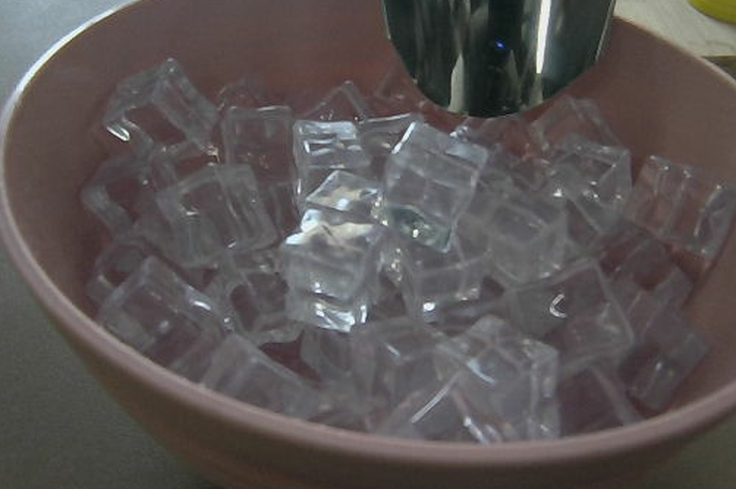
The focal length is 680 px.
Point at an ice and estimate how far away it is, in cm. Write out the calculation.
Location: (157, 107)
Opposite edges: (108, 105), (209, 103)
Size in pixels = sqrt((209 - 108)^2 + (105 - 103)^2) = 101 px
Real size: about 3.0 cm
Distance = focal length * real size / size in pixels = 680 * 3.0 / 101 = 20.2 cm
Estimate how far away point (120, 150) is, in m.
0.201
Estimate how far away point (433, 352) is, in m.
0.162
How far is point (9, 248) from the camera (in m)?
0.132
